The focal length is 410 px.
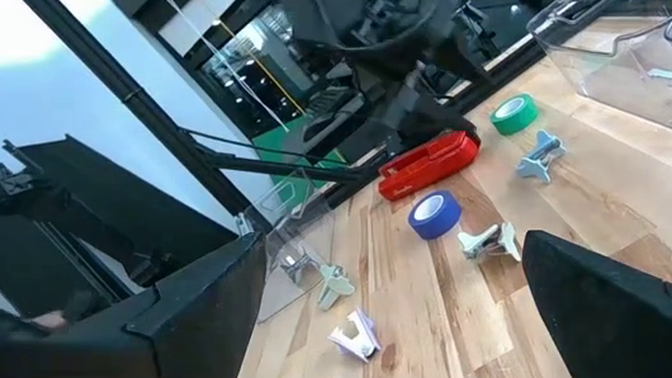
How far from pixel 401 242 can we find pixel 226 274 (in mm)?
457

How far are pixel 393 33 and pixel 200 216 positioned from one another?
342.3 centimetres

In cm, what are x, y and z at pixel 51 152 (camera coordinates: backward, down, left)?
(-276.4, -23.5, 182.7)

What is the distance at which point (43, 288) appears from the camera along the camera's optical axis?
8.979ft

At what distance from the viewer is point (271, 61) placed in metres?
3.593

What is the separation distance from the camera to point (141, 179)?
10.928 ft

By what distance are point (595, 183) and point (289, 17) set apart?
31.3cm

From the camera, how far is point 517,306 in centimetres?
32.1

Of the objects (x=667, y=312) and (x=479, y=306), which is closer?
(x=667, y=312)

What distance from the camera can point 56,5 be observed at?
0.704m

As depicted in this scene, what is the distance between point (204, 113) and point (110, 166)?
0.840 meters

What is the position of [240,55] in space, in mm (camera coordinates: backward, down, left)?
(-3571, -1150, 815)

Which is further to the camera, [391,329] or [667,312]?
[391,329]

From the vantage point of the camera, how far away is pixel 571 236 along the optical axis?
0.334 meters

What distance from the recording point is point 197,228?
10.940ft

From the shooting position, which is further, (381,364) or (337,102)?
(337,102)

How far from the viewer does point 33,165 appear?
8.220ft

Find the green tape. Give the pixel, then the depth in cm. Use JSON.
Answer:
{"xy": [512, 113], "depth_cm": 53.3}
